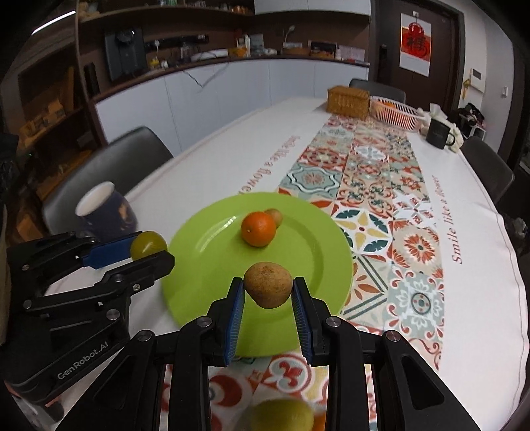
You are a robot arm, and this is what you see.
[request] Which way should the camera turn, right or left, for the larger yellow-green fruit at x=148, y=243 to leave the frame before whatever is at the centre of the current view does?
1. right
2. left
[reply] 1
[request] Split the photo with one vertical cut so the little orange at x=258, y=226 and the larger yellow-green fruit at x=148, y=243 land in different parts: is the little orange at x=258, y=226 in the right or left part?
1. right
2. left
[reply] 1
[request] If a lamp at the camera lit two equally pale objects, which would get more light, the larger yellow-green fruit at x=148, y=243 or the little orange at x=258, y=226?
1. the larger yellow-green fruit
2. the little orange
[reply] 1
